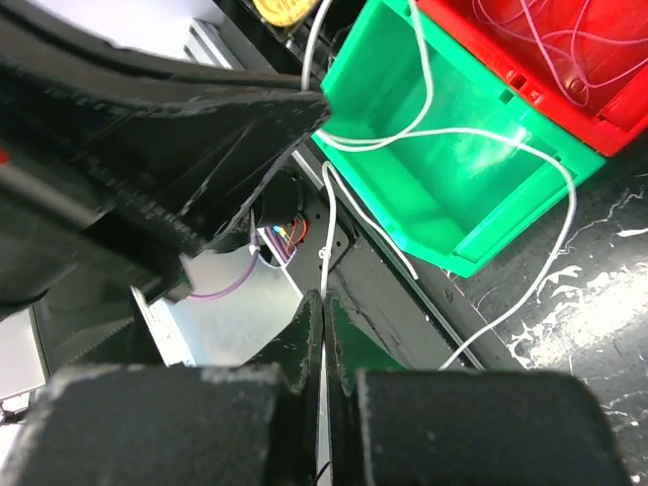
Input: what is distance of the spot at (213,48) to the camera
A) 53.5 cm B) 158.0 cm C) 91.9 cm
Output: A
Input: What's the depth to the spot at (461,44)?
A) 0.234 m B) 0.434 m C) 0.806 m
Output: A
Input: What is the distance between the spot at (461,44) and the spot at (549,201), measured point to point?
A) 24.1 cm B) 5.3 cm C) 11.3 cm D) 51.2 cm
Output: C
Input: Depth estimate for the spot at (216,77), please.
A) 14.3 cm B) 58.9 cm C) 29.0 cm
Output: A
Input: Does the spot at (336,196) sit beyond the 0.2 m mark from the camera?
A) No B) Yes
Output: B
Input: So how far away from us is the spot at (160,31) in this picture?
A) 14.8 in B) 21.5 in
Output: B
